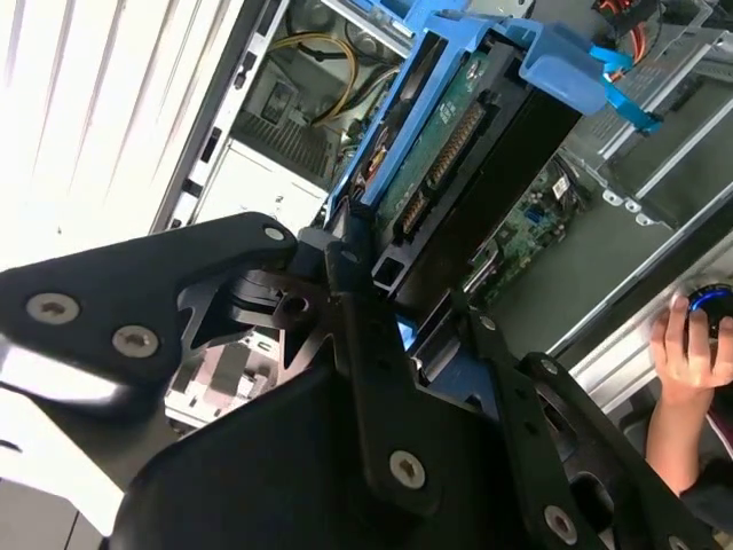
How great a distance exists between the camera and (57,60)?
0.43 m

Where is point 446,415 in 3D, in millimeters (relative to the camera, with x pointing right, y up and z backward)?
(15, -26, -84)

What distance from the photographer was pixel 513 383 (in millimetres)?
96

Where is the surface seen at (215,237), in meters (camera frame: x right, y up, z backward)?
(-0.032, 0.008, -0.098)

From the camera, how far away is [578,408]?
106 millimetres

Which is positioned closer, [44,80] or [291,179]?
[291,179]

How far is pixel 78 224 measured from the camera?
52.8cm

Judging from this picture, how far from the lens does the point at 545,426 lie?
88 mm

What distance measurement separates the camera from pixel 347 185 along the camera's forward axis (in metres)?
0.21

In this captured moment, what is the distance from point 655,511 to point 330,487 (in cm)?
6.3

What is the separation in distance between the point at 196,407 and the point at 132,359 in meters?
0.69

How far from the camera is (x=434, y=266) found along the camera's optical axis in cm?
13.7

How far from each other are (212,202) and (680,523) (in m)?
0.32

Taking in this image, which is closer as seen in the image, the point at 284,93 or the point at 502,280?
the point at 284,93

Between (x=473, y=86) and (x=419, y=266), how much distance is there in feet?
0.17

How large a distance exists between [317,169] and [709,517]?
2.723ft

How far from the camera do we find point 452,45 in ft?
0.48

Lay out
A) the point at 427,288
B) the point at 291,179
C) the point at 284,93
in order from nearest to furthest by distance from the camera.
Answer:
the point at 427,288
the point at 284,93
the point at 291,179

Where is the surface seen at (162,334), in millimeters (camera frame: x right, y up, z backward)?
(-32, -10, -71)

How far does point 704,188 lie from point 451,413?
36.0cm

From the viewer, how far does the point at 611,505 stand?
0.09m

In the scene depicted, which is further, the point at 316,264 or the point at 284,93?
the point at 284,93

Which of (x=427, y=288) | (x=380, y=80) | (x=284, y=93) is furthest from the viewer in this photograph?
(x=380, y=80)
